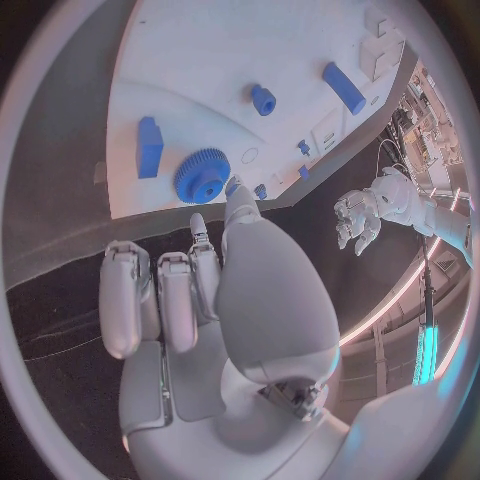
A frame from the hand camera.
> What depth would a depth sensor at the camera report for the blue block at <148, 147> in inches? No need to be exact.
2 in.
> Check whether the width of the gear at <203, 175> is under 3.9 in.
Yes.
